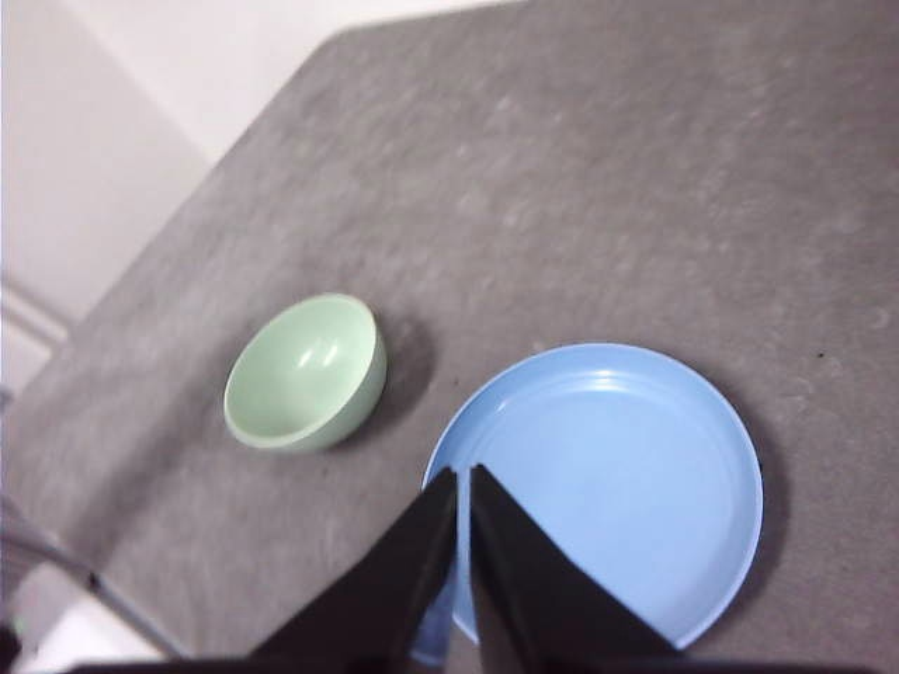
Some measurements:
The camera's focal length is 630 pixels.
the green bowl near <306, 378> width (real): 133 mm.
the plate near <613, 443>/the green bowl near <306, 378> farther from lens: The green bowl.
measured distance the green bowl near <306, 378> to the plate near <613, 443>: 277 mm.
